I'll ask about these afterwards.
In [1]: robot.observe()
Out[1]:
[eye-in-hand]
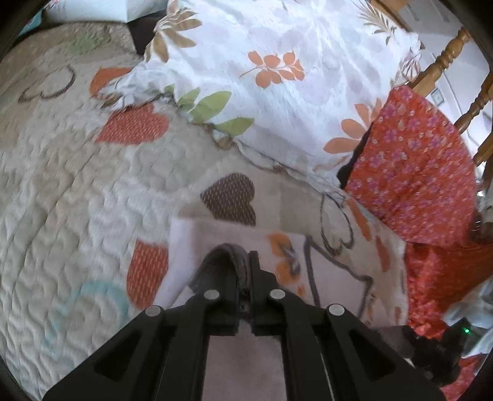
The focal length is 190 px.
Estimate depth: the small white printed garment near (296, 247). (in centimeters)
22.8 centimetres.
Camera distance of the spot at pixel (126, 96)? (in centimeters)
18.5 centimetres.
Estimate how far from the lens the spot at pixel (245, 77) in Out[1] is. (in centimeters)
20.3 centimetres.
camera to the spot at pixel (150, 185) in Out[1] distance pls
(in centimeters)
17.6 centimetres.
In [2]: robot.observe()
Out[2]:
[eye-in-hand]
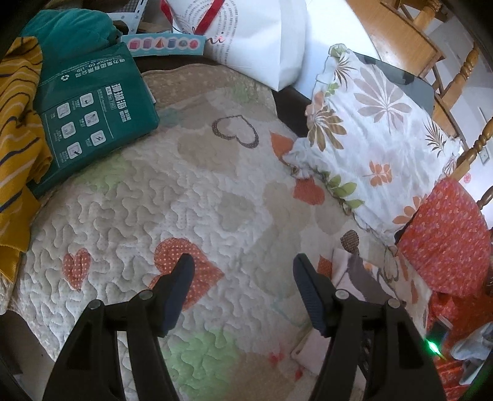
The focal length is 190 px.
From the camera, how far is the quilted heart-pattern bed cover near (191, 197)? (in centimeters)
25.8 centimetres.
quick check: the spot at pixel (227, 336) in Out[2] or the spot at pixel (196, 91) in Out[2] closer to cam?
The spot at pixel (227, 336) in Out[2].
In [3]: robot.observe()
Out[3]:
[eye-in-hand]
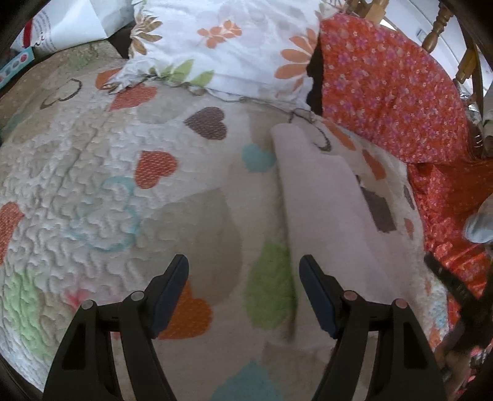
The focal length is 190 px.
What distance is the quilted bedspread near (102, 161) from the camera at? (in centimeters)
19.6 centimetres.
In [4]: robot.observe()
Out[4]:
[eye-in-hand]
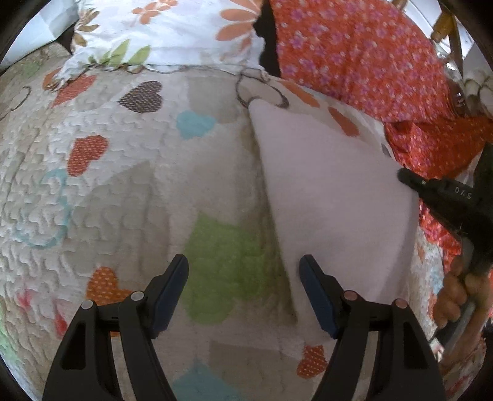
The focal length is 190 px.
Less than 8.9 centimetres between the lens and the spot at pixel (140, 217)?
No.
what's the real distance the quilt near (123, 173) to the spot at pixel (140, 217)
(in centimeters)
5.6 centimetres.
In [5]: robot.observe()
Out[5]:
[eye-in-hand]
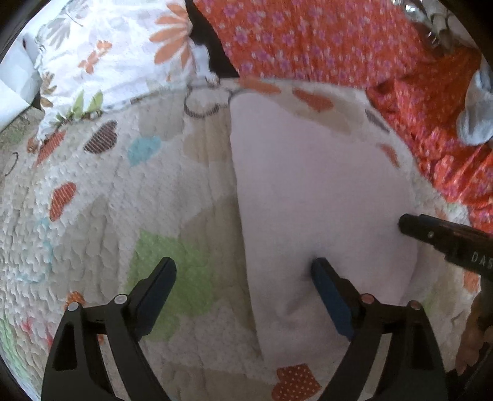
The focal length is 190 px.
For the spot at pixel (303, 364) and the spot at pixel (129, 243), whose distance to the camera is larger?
The spot at pixel (129, 243).
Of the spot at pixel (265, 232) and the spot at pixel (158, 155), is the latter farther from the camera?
Yes.
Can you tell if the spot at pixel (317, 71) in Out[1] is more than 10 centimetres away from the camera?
Yes.
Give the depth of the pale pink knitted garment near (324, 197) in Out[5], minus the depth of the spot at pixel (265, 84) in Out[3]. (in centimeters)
-16.5 centimetres.
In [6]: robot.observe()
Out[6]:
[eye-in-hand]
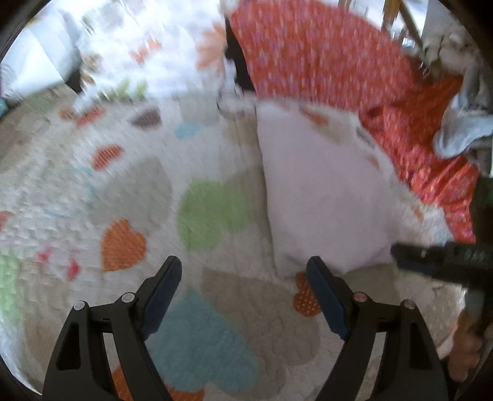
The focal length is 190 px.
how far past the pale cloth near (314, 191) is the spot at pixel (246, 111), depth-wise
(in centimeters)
17.4 centimetres.
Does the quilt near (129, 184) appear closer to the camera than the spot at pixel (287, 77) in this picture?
Yes.
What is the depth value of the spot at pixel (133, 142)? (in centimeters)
26.5 centimetres.
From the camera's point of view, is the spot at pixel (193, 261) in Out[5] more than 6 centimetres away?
Yes.
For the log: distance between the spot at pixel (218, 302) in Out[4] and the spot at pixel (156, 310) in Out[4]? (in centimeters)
8.5 centimetres.
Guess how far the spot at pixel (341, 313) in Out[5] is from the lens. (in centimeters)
6.7 centimetres.
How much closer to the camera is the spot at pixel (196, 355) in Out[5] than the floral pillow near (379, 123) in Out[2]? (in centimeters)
23.7 centimetres.
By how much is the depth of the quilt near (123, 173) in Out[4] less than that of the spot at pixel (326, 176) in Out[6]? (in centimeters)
5.4 centimetres.
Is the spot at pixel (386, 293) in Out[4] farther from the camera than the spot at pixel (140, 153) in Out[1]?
No.
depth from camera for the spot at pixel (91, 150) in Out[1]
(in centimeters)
14.9 centimetres.
